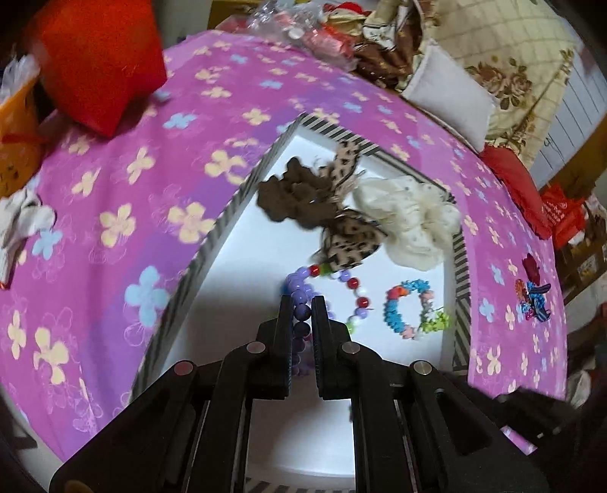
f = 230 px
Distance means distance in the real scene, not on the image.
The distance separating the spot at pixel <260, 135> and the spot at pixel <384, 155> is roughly 150 mm.
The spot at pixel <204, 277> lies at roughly 152 mm from the camera.
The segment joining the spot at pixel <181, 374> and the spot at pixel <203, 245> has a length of 85 mm.
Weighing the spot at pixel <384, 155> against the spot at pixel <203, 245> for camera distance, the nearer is the spot at pixel <203, 245>.
